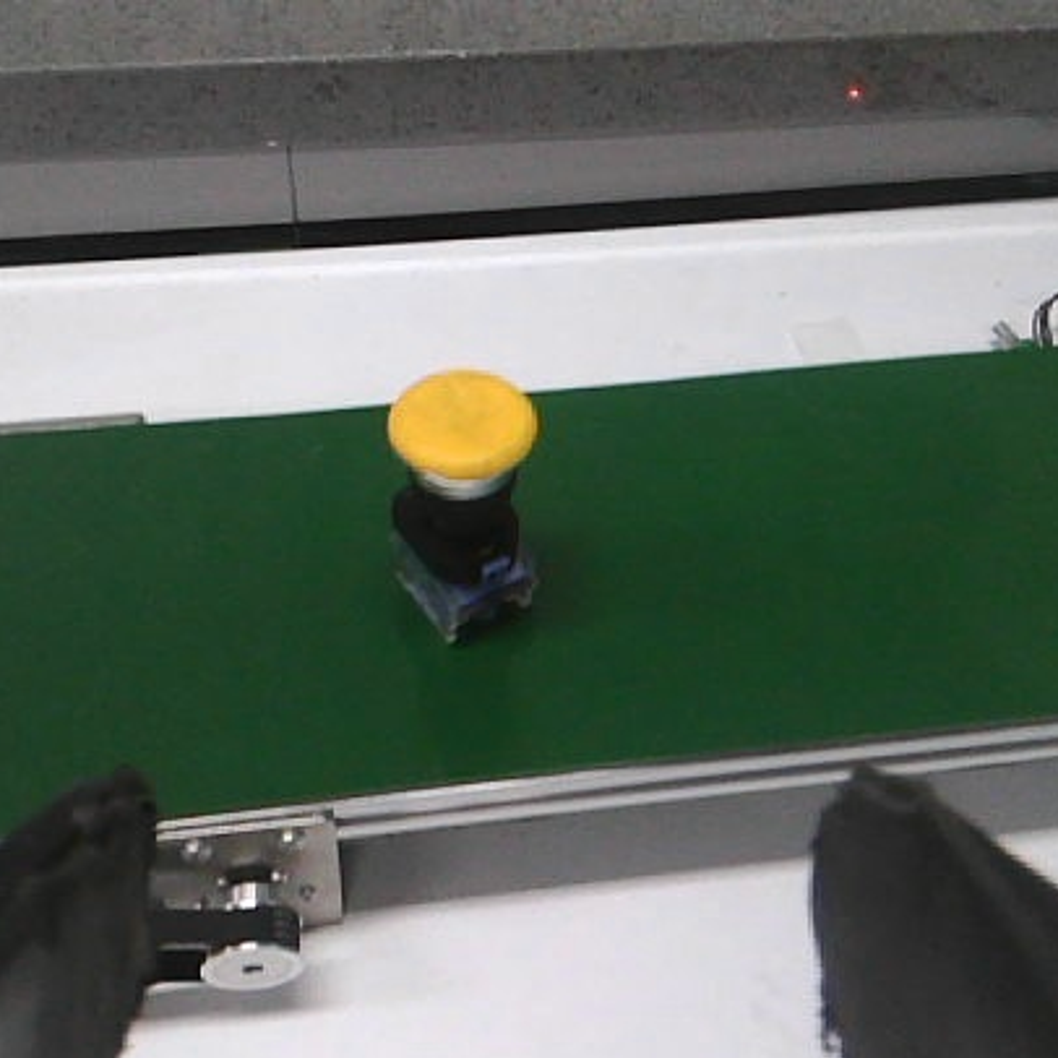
Test: the yellow button seen at (465, 423) width greater than 2 cm?
(a) Yes
(b) No
=> a
Not the pixel distance, the real one: how far is the yellow button seen at (465, 423) from the green conveyor belt seen at (793, 558)?
(a) 27.8 cm
(b) 2.8 cm
(c) 12.9 cm
(d) 6.0 cm
=> c
which one closer to camera, the yellow button seen at (465, 423) or the green conveyor belt?
(a) the yellow button
(b) the green conveyor belt
=> a
